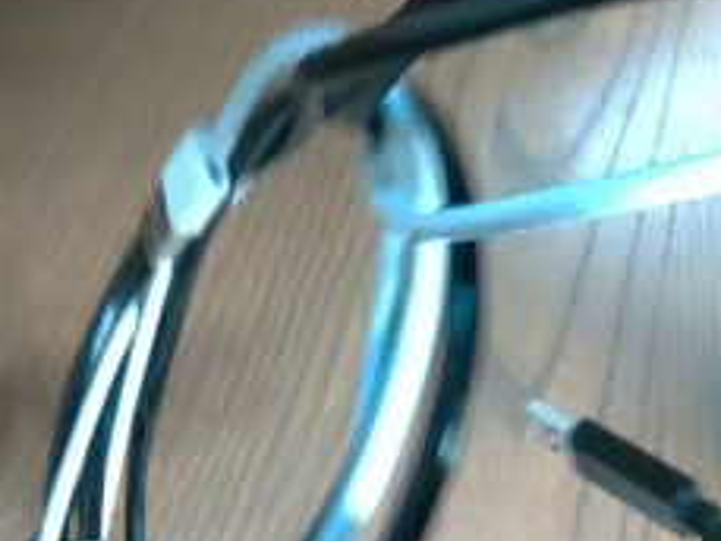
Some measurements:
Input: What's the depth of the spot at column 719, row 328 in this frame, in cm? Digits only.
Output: 42.6
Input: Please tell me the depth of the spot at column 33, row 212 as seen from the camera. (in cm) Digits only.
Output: 28.5
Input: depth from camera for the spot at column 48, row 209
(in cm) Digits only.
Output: 28.8
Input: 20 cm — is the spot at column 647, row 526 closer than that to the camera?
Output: Nope.
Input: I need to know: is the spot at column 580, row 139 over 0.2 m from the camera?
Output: Yep.
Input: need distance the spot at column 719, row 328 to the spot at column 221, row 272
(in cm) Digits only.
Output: 22.3
